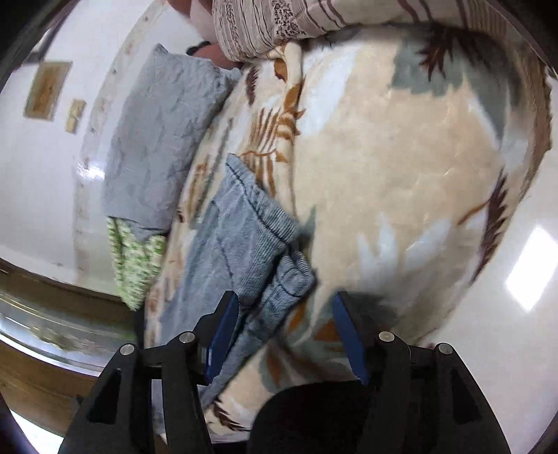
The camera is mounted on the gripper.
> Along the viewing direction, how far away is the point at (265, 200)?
Around 14.4 centimetres.
